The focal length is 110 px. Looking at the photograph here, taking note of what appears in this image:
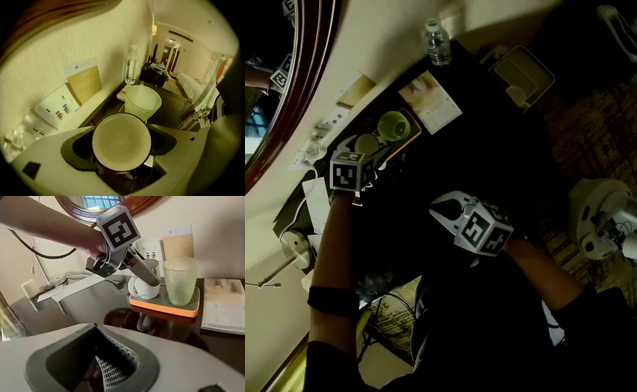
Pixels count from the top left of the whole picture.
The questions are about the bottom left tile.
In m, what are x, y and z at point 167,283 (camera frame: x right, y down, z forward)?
(0.106, -0.022, 0.258)

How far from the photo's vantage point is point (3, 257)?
686mm

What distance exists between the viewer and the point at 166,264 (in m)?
0.26

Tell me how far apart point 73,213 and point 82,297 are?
1.440ft

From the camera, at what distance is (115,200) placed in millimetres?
328

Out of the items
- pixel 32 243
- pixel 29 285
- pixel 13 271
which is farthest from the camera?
pixel 32 243

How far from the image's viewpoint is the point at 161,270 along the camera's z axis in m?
0.43

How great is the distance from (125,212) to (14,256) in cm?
131.8

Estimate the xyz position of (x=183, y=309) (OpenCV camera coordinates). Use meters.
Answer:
(0.144, 0.039, 0.261)

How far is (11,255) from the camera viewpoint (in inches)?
29.35

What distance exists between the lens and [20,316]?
0.38 metres

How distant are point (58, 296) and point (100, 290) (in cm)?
21.7

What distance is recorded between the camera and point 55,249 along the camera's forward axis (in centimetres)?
76.6

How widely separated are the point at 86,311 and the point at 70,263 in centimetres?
55.7

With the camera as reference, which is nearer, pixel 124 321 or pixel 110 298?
pixel 124 321

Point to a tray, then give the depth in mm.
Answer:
(163,306), 287 mm

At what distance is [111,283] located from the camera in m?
0.50

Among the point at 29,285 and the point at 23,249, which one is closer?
the point at 29,285
